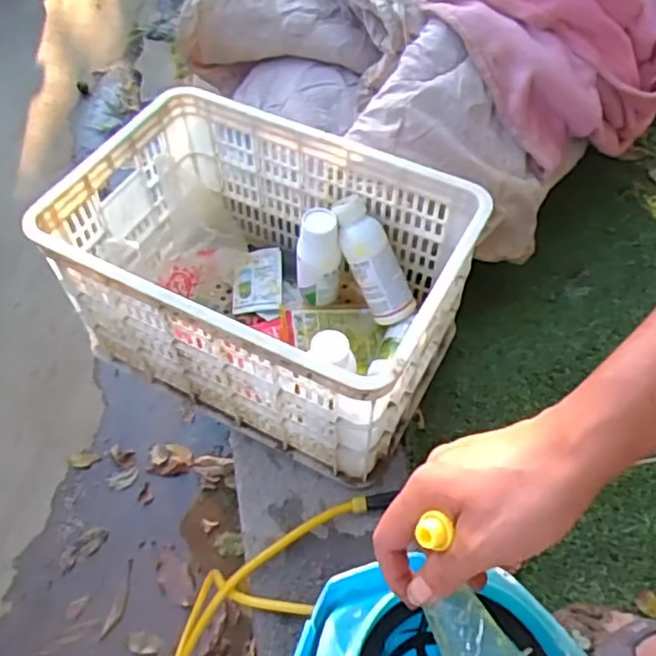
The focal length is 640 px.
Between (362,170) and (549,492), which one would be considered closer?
(549,492)

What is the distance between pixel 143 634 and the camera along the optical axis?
1.210 meters

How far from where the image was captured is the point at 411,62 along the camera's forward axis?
979 mm

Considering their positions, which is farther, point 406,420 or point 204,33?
point 204,33

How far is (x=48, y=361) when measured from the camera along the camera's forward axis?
1559 millimetres

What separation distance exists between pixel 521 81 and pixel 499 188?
0.165m

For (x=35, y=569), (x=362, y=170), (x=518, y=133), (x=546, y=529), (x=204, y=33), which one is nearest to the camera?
(x=546, y=529)

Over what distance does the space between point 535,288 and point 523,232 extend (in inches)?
5.47

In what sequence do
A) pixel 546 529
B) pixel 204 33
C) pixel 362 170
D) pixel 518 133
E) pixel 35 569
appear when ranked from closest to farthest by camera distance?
pixel 546 529, pixel 362 170, pixel 518 133, pixel 204 33, pixel 35 569

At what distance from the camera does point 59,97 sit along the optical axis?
2.163 meters

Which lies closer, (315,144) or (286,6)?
(315,144)

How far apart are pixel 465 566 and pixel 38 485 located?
128.3cm

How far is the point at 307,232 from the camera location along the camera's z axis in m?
0.933

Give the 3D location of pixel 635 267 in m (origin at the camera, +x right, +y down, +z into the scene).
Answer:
(0.573, -0.113, 1.198)

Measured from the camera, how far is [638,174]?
4.433 ft

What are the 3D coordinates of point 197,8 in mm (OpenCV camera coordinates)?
(-225, -551, 1109)

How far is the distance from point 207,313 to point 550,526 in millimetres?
506

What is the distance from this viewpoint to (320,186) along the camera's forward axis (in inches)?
39.26

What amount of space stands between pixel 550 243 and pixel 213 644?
0.965 m

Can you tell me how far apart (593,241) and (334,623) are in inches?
40.03

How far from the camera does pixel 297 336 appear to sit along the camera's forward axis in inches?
39.87

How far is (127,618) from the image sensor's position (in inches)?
48.32

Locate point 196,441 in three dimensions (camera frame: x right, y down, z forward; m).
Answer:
(-0.301, 0.261, 1.477)
